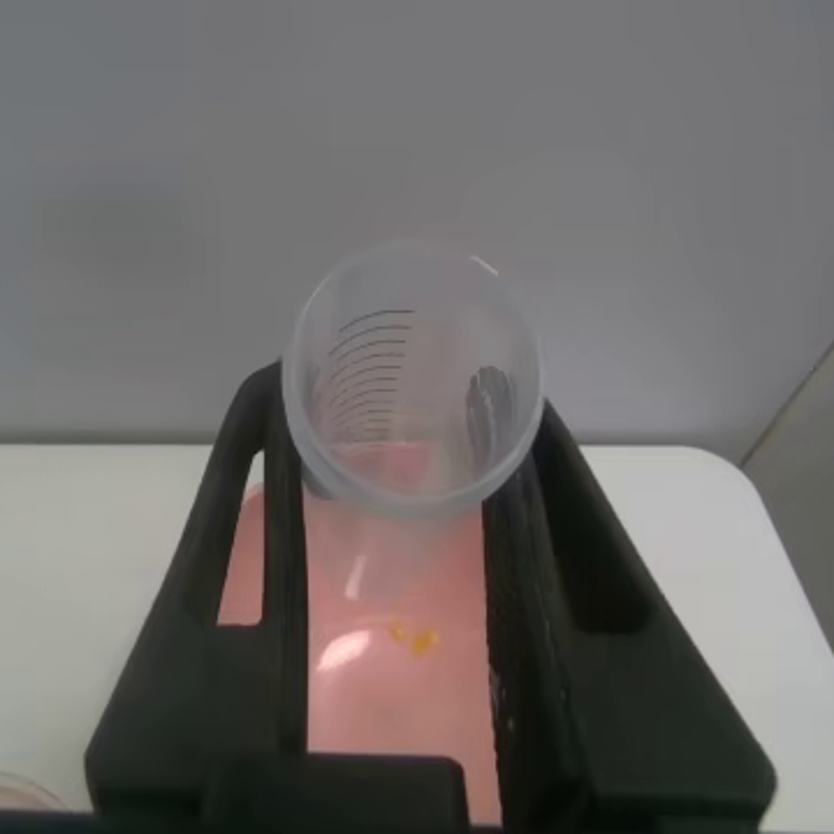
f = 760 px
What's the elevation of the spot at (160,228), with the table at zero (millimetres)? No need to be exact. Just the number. 117
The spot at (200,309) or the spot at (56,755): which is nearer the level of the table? spot at (56,755)
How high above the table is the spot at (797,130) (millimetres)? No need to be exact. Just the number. 160
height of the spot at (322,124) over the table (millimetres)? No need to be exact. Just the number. 158
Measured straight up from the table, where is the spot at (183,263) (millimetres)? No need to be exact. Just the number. 102
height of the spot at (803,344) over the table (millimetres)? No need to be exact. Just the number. 66
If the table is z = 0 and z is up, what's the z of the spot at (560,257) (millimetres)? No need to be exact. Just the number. 108
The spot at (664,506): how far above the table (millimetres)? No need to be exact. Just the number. 0
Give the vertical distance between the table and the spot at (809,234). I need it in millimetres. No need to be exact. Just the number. 120
